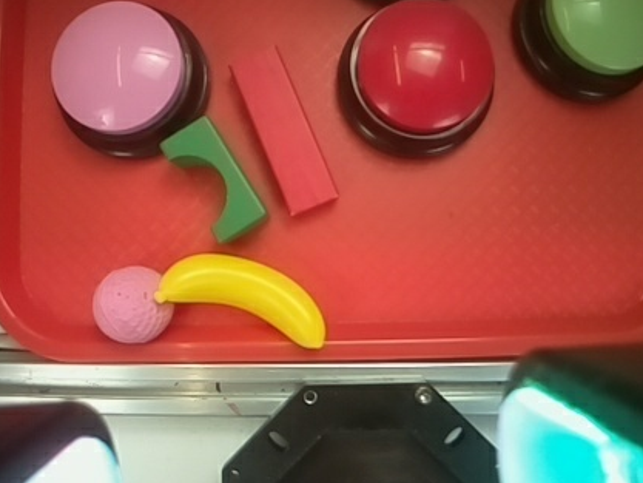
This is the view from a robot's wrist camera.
How far from the camera would you say the green button is?
approximately 10.6 inches
Estimate the true distance between the spot at pixel 486,17 and the spot at pixel 409,295.
approximately 6.8 inches
Find an arch block and give the pixel.
230,170
